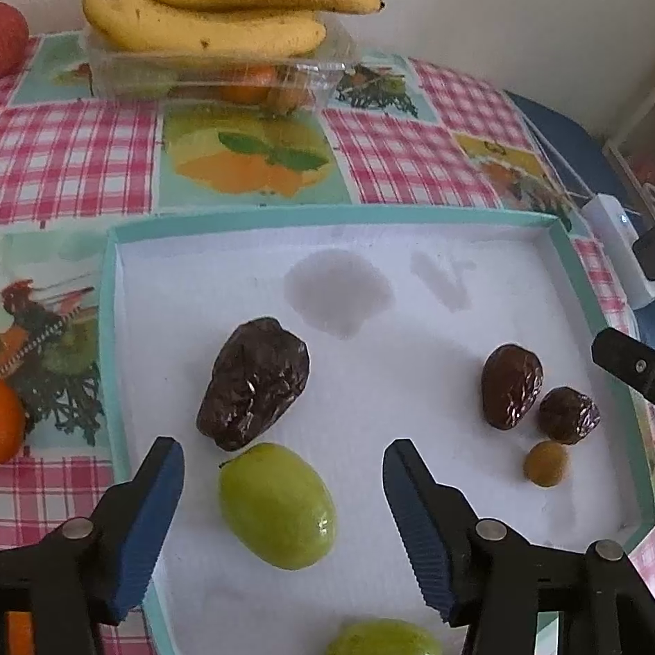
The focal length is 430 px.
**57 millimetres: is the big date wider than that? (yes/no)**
no

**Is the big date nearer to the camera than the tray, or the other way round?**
big date

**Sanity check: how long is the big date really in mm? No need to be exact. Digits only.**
54

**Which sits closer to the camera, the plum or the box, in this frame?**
plum

